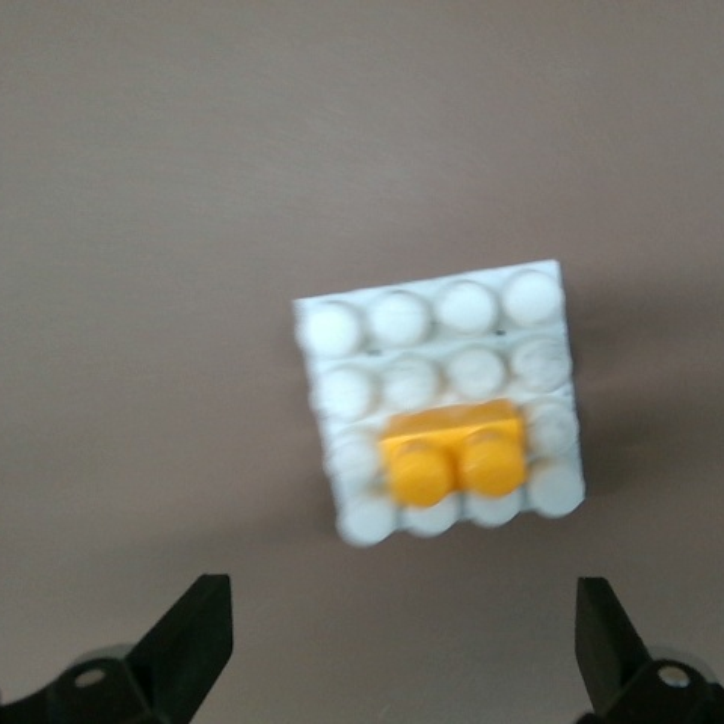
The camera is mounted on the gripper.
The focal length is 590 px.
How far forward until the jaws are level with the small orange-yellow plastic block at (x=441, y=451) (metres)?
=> Roughly 0.091 m ahead of the tips.
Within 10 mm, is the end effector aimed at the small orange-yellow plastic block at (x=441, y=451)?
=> no
